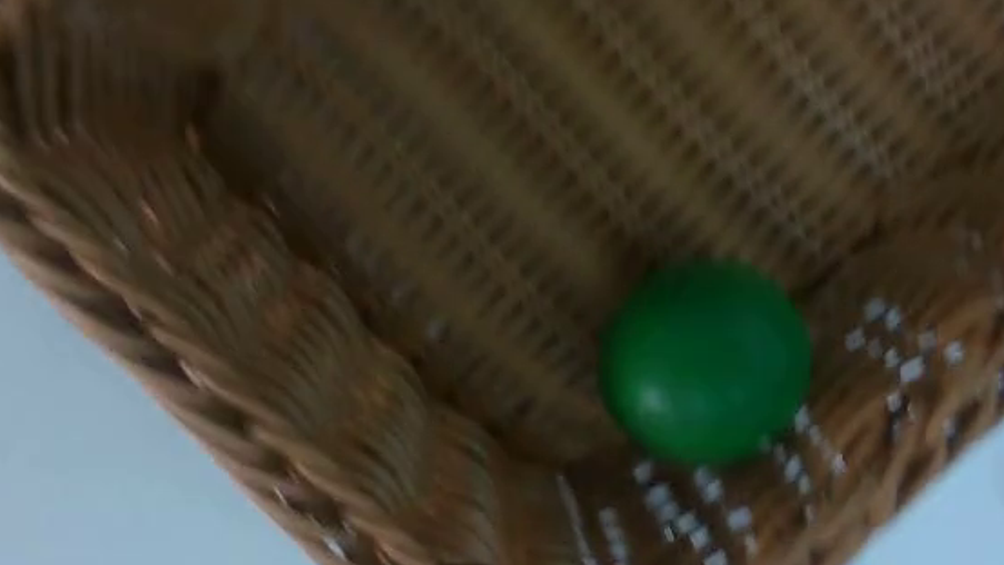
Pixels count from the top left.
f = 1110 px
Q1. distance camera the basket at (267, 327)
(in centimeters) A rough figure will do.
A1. 23 centimeters

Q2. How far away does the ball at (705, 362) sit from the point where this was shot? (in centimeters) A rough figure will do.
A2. 22 centimeters

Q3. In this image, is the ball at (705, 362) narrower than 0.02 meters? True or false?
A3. False

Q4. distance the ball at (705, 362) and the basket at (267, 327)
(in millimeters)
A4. 89 millimeters

